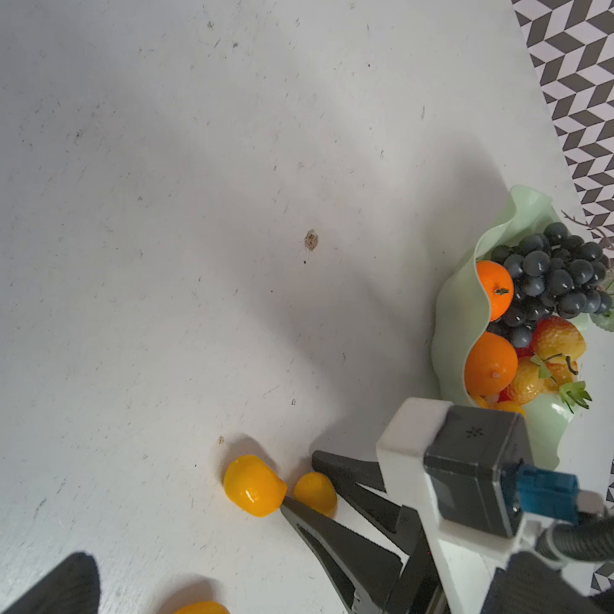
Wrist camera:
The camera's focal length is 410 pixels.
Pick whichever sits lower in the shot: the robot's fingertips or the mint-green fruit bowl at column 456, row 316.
The robot's fingertips.
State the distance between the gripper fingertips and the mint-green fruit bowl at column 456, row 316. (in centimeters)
About 25cm.
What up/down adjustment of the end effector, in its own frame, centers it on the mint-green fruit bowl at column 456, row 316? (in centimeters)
Down 4cm.
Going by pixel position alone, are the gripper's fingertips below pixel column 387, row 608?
No.
